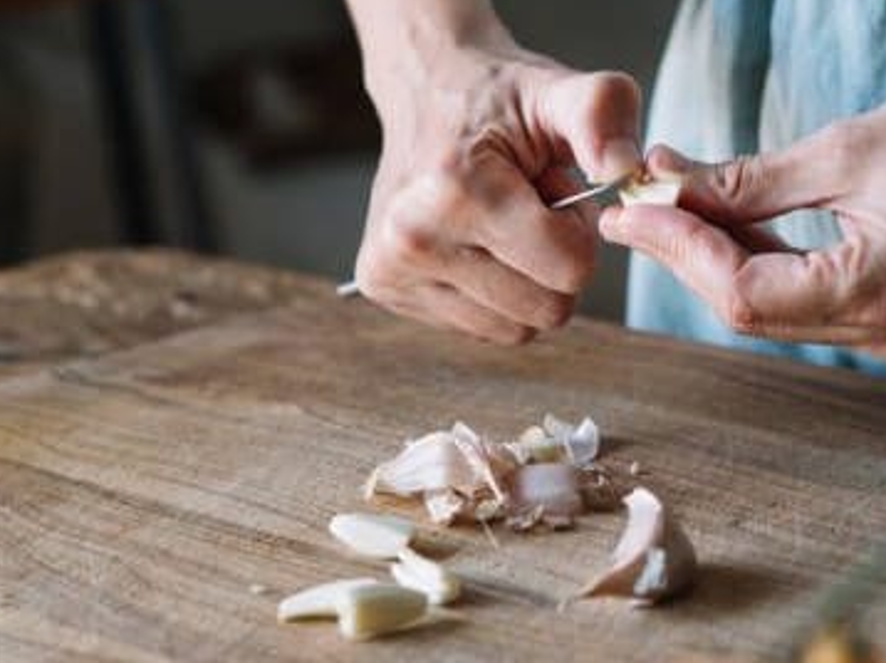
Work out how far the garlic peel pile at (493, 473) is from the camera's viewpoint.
89.2 cm
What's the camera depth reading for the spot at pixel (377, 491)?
90.4 cm
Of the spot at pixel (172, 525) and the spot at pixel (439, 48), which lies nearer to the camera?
the spot at pixel (172, 525)
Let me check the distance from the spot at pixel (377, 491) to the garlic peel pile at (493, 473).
3.9 cm
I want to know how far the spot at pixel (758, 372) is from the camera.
100.4 cm
